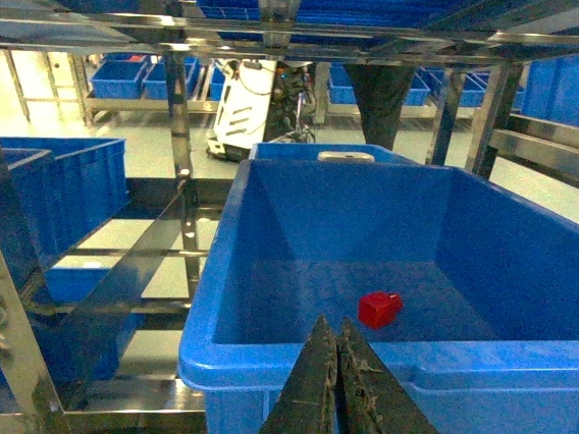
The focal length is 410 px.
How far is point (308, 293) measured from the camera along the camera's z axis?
0.59 metres

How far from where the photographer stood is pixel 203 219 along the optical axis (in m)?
1.11

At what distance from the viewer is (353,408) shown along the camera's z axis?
7.4cm

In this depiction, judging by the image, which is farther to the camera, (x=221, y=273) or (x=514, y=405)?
(x=221, y=273)

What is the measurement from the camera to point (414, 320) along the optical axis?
537 millimetres

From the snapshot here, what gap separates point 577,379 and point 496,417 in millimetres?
44

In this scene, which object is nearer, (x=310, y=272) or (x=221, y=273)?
(x=221, y=273)

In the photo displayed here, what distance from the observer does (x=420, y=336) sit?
0.50 m

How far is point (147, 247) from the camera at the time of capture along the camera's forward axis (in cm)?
72.3

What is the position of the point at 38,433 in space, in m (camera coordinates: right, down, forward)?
(-0.236, 0.204, 0.376)

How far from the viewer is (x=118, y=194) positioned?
3.295ft

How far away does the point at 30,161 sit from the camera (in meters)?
0.57

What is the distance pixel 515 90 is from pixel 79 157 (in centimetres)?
94.4

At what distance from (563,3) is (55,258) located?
2.453 feet

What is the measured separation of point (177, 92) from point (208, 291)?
2.724 ft

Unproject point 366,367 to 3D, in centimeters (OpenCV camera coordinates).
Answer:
(1.5, 2.9, 7.7)

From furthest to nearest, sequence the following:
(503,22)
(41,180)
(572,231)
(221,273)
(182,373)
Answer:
(41,180) → (503,22) → (572,231) → (221,273) → (182,373)

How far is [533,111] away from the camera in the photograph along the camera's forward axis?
1.05 metres

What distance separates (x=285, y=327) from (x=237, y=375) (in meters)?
0.33

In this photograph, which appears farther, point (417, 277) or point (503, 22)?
point (417, 277)

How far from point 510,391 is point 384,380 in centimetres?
16.0

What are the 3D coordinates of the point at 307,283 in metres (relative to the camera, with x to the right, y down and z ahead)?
(0.026, 0.103, 0.619)

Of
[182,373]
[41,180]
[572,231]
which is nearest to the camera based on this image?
[182,373]
